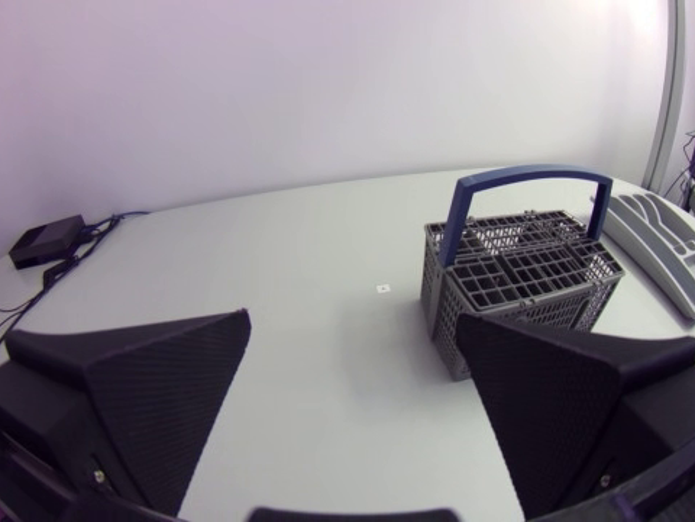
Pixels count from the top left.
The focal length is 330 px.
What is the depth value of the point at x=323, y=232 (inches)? About 23.3 in.
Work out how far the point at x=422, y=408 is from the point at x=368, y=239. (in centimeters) About 31.8 cm.
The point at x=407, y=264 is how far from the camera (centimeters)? About 50.8 cm.
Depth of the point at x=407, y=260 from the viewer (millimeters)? About 516 mm.
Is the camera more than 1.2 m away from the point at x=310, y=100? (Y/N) N.
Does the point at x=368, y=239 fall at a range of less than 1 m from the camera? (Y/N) Y.
